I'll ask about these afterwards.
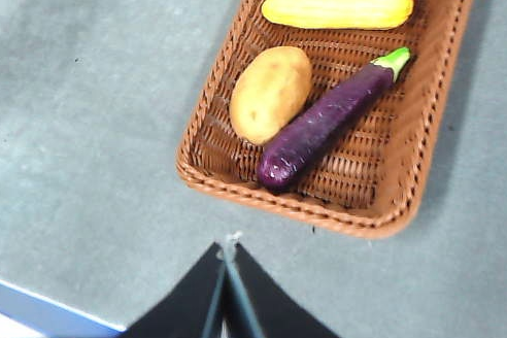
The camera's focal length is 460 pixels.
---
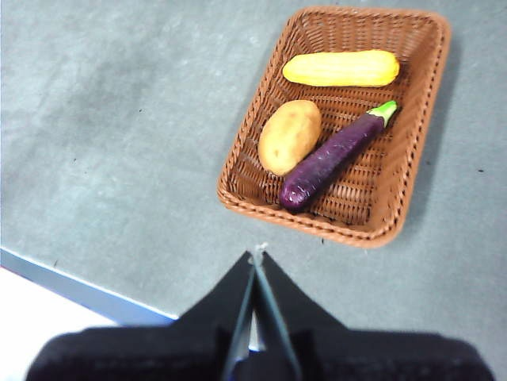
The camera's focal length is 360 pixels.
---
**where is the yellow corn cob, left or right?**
Right

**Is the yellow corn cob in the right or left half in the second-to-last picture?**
Right

